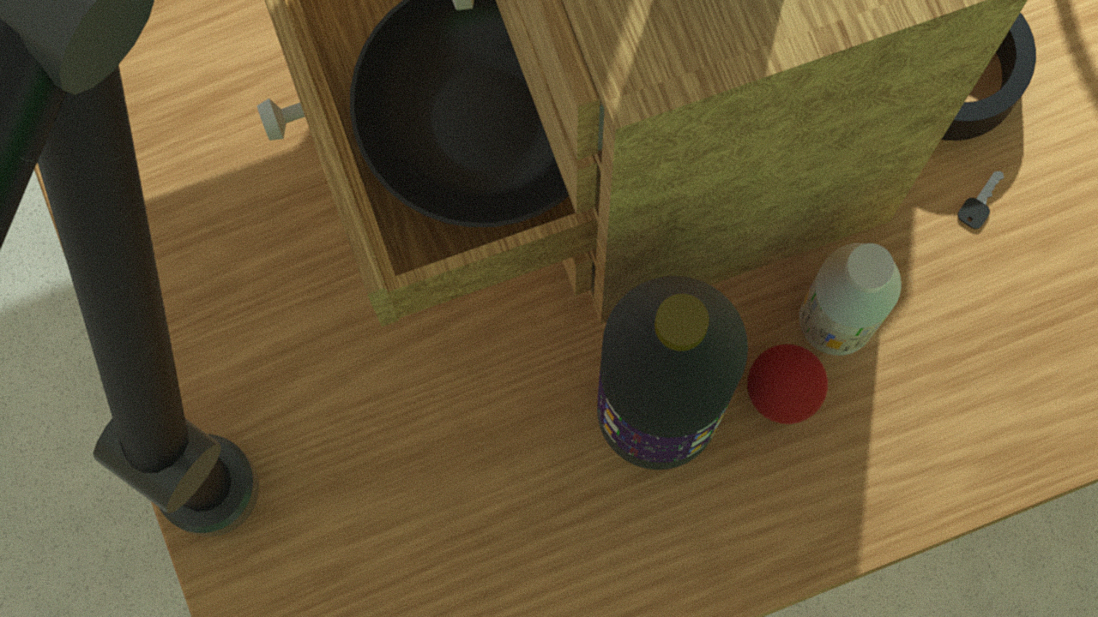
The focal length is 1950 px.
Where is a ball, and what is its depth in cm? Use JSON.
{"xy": [787, 384], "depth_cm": 135.3}
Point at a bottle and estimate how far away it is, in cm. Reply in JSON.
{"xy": [849, 298], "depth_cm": 128.7}
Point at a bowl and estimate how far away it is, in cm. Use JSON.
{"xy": [452, 116], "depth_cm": 131.4}
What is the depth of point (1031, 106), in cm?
145.3
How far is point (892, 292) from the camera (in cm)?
129.5
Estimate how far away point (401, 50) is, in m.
1.305
